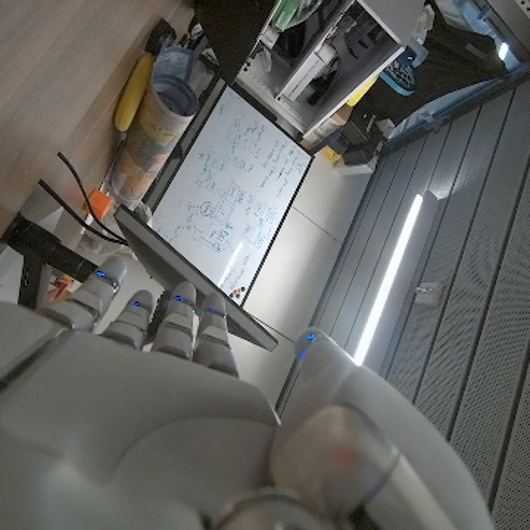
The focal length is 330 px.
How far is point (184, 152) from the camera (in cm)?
197.8
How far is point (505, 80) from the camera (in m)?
1.97
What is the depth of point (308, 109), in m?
2.36
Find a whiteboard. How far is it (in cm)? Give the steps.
Location: (221, 208)
Opposite edges: (182, 165), (280, 221)
Apparent size = sqrt((280 - 182)**2 + (221 - 165)**2) = 113 px
Physical size ~ 73.0 cm
Depth = focal length * physical size / apparent size = 330 * 73.0 / 113 = 213.2 cm
